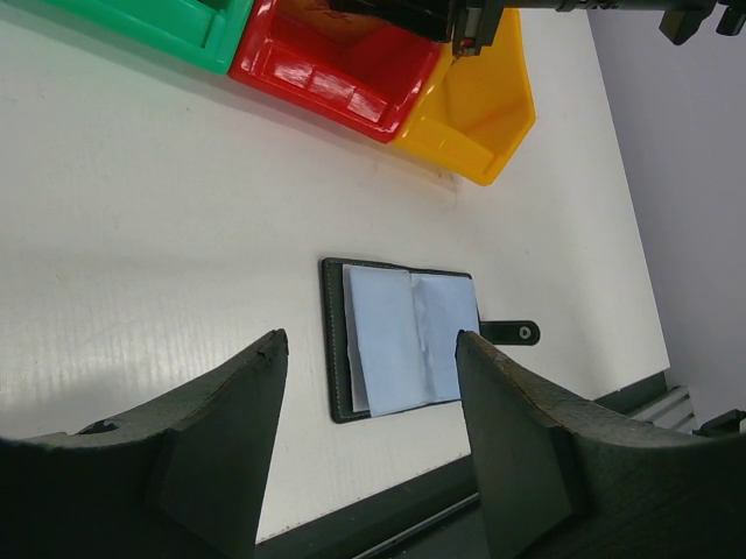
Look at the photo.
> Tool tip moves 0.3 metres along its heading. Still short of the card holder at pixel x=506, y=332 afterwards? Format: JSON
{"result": false}
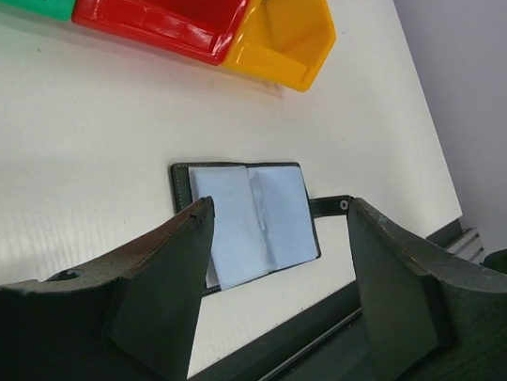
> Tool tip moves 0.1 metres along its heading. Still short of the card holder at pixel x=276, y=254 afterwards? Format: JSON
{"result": false}
